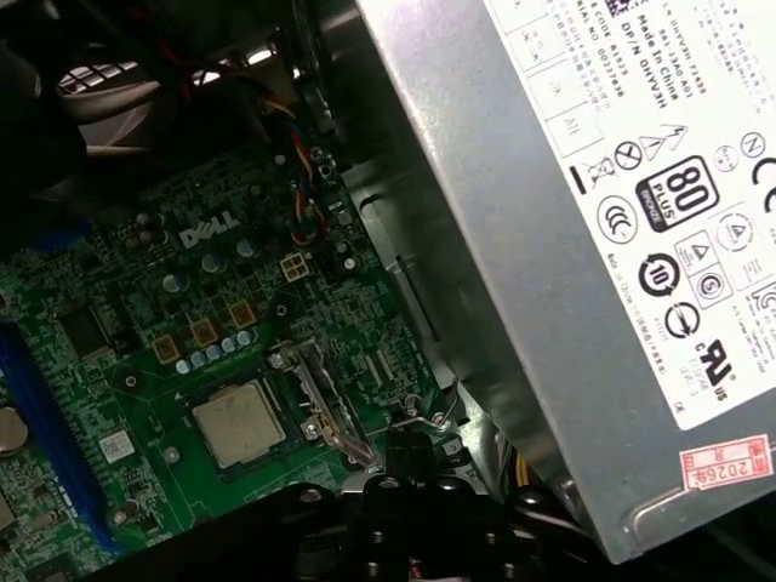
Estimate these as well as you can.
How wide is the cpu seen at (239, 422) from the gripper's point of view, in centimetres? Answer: 3.2
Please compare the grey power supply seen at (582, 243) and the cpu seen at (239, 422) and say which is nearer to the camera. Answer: grey power supply
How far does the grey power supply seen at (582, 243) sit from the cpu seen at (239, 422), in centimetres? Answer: 17.8
